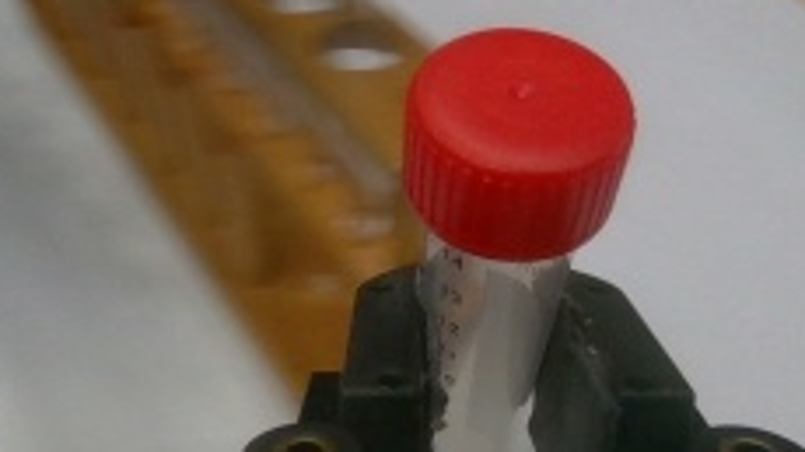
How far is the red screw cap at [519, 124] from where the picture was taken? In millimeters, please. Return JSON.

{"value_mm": 55}

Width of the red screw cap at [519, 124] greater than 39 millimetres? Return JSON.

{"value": false}

